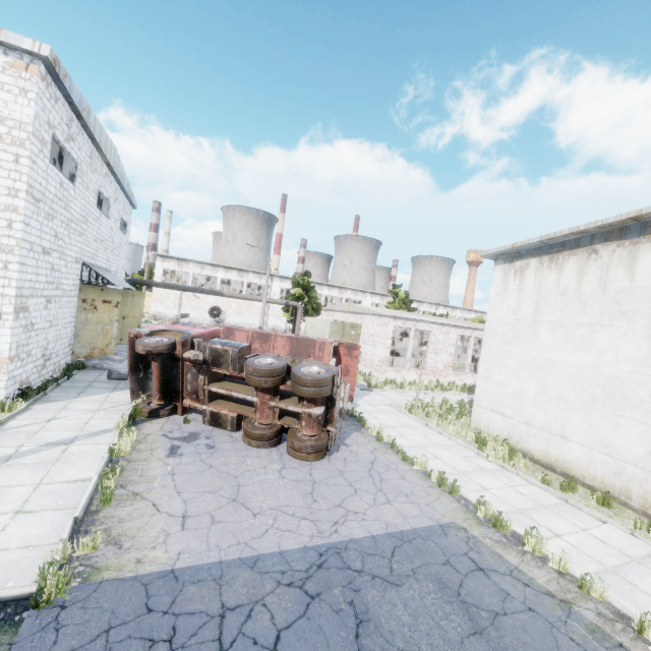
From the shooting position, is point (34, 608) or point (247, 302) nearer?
point (34, 608)

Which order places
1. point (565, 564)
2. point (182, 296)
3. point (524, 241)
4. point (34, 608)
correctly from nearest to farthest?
1. point (34, 608)
2. point (565, 564)
3. point (524, 241)
4. point (182, 296)

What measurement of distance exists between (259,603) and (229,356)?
22.8 feet

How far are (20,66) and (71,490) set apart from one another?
40.5 ft

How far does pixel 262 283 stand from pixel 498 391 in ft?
148

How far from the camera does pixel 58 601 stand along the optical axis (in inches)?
176

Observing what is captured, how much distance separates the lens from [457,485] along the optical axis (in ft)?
29.0

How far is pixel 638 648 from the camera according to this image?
196 inches

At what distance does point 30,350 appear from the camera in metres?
11.7

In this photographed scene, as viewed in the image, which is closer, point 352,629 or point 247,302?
point 352,629

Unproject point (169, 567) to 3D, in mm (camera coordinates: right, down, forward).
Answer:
(-2541, 3931, 5297)

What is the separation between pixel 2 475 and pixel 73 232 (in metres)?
11.4

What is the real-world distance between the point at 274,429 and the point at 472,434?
28.2ft

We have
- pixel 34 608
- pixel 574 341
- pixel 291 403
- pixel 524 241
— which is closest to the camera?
pixel 34 608

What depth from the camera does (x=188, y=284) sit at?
49781mm

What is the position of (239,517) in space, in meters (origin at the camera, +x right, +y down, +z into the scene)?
(-1.79, 3.99, 6.77)

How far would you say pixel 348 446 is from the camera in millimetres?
11305

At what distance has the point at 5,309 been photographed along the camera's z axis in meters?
10.2

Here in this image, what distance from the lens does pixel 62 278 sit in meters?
13.9

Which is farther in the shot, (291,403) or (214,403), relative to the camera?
(214,403)

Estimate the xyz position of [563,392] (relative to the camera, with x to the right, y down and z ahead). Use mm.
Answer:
(8323, 2335, 11406)

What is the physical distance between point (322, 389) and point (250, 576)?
476 centimetres

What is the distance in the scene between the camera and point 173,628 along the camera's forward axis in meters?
4.34
